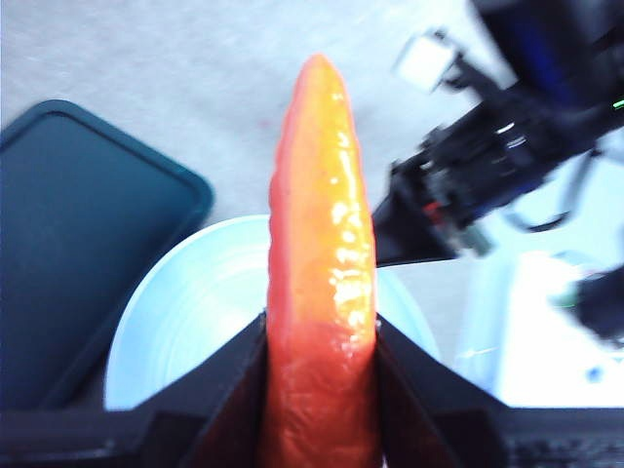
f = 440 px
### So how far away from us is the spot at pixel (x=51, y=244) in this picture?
31.0 centimeters

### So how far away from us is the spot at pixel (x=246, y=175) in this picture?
38.9 centimeters

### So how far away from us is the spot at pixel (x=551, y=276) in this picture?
44.5 centimeters

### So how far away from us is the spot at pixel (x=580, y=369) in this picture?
40.0 centimeters

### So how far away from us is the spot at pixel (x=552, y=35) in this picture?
18.5 centimeters

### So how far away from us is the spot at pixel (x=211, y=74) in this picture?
43.2 centimeters

